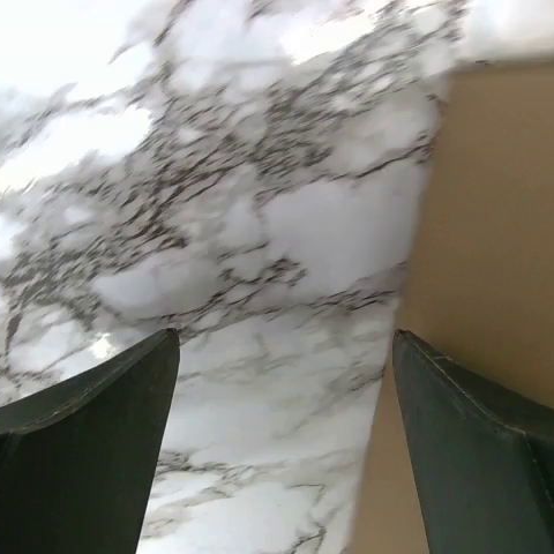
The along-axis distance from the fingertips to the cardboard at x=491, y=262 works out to 0.007 metres.
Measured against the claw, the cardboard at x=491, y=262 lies right.
